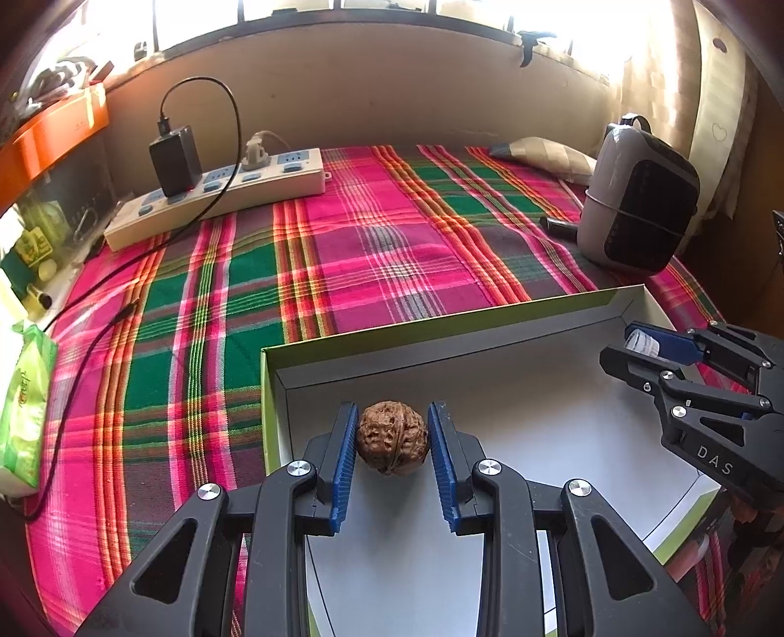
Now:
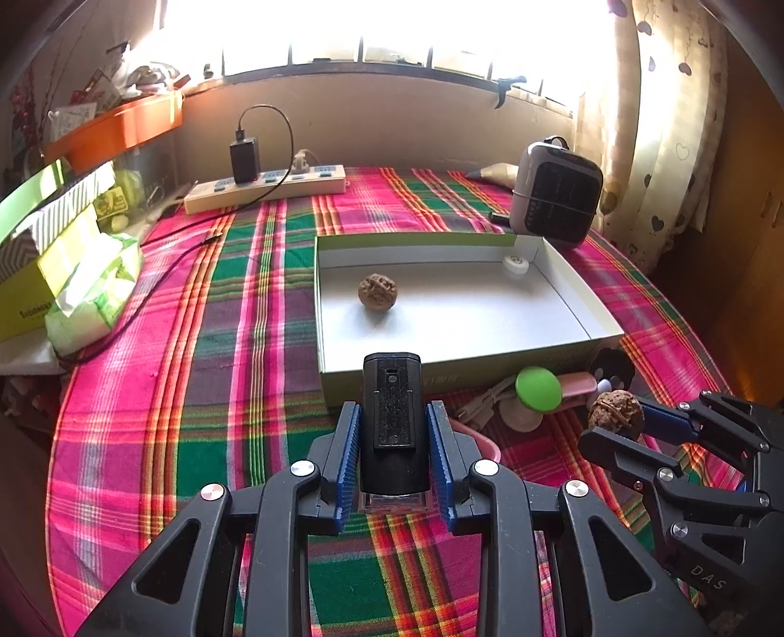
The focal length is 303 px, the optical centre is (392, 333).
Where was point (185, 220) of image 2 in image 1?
[108, 264]
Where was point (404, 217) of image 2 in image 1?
[425, 237]
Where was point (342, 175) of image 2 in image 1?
[318, 166]
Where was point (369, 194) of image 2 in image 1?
[363, 192]
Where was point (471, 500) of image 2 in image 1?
on the gripper
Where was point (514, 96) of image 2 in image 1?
[542, 53]
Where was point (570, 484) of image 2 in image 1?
on the gripper
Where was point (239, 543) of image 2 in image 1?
on the gripper
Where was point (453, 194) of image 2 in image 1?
[483, 184]
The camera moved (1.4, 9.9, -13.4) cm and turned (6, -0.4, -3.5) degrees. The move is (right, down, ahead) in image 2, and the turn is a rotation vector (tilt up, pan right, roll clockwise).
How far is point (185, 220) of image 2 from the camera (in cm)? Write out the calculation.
Match in image 1: (108, 264)
Lens distortion: too large to triangulate
Estimated depth ≈ 34.7 cm
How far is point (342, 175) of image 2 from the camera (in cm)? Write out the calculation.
Match in image 1: (318, 166)
Lens distortion: too large to triangulate
Estimated depth ≈ 40.1 cm
